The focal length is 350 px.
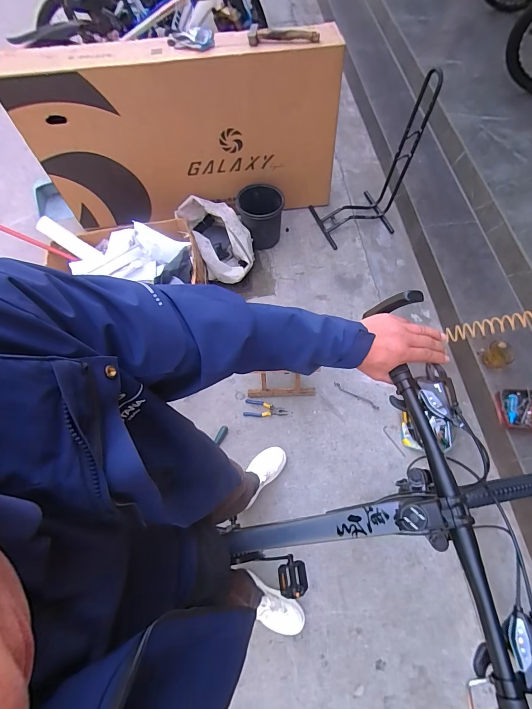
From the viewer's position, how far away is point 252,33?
1.38 m

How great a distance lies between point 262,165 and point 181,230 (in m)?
0.54

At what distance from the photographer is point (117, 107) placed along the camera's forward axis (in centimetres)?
150.2

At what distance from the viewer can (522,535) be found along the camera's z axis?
4.137 ft

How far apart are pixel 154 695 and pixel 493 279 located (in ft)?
5.95

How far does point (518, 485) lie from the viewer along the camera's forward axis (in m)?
0.74

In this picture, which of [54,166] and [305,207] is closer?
[54,166]

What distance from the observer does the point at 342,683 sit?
1.11 metres

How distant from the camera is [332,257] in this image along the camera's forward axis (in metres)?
1.90

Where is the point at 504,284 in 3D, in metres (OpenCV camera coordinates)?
(1.086, -0.317, 1.518)

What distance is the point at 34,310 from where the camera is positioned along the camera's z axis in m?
0.25

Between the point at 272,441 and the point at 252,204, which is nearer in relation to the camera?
the point at 272,441

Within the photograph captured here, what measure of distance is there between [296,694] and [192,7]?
9.594 feet

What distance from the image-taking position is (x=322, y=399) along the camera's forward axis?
1524mm

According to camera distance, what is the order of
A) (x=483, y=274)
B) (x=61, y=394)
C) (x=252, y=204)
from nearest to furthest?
(x=61, y=394), (x=483, y=274), (x=252, y=204)

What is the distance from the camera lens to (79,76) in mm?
1378

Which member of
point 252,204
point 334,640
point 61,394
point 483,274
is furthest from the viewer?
point 252,204

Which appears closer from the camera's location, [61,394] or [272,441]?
[61,394]

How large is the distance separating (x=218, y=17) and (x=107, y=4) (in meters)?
0.59

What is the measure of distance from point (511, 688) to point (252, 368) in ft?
1.60

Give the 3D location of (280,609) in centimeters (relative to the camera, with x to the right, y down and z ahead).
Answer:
(5.1, 84.0, 113.6)

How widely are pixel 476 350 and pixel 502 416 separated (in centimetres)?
28.3

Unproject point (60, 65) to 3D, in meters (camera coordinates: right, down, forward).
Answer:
(-0.776, -1.097, 1.362)
